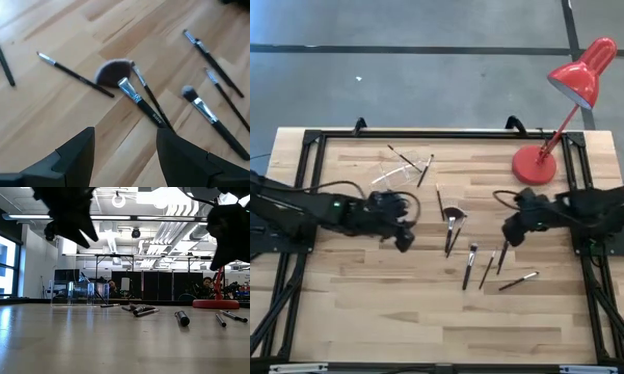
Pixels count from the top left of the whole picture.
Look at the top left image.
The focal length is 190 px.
Q: how far left right up down to get on the fan brush seen at (114, 72)
A: Go 0.8 cm left and 0.3 cm up.
Q: In gripper-forward terms, how far away is the fan brush seen at (114, 72) from the tips?
A: The fan brush seen at (114, 72): 19.6 cm.
